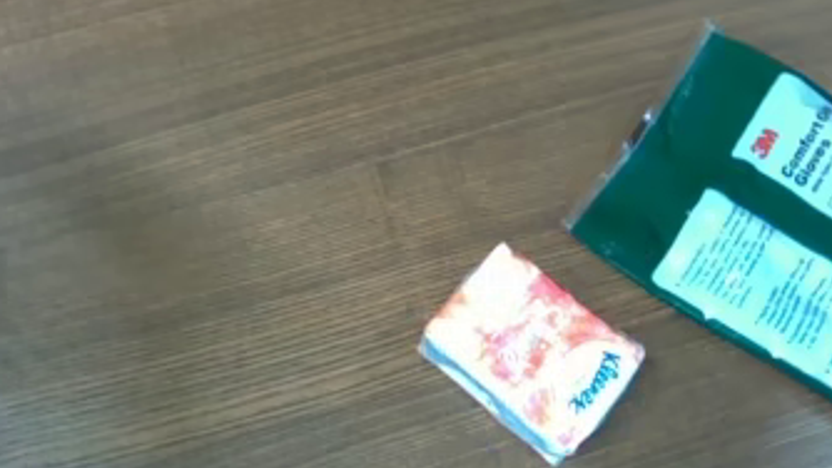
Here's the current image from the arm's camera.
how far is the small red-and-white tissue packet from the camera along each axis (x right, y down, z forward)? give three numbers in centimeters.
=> (4.3, 2.9, 31.4)
